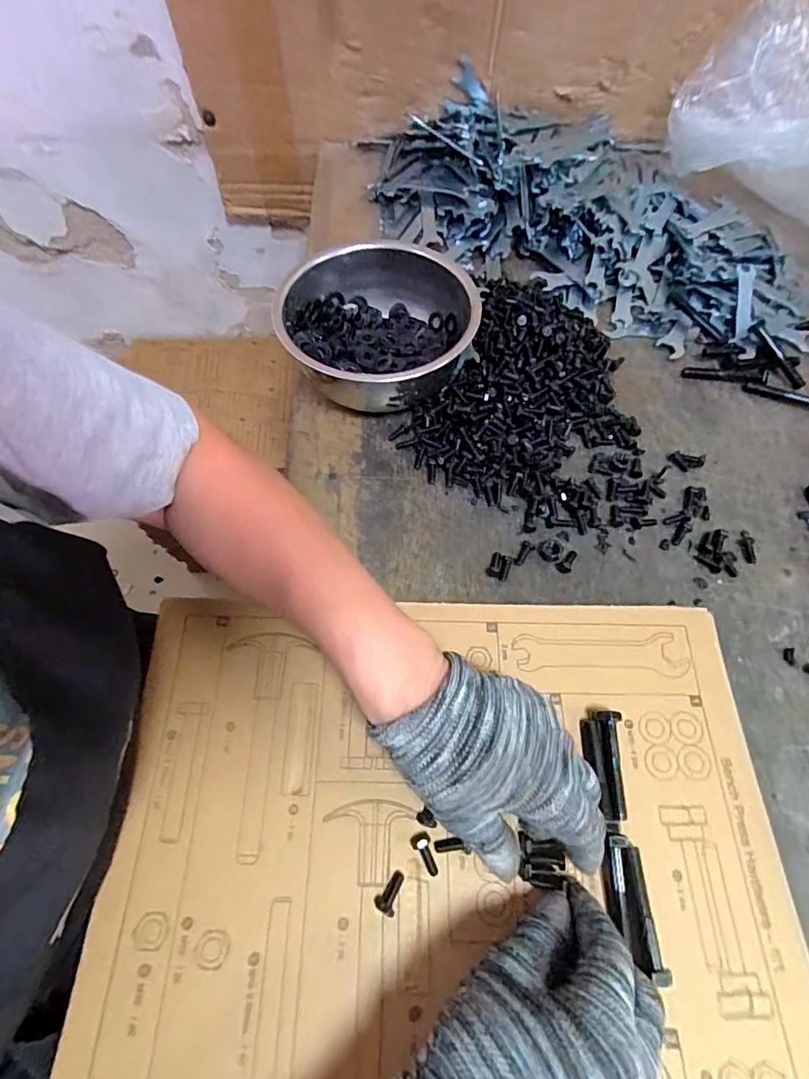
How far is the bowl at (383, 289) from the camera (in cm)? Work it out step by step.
Edges: (272, 322), (481, 322)
True span ≈ 18.6 cm
Span in pixels = 481 - 272 = 209 px
Focal length ≈ 500 px
Distance from the camera = focal length × true span / span in pixels = 500 × 18.6 / 209 = 44.5 cm
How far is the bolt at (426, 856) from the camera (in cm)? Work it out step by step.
Edges: (413, 835), (438, 874)
True span ≈ 2.6 cm
Span in pixels = √((438 - 413)² + (874 - 835)²) = 46 px
Distance from the camera = focal length × true span / span in pixels = 500 × 2.6 / 46 = 28.3 cm
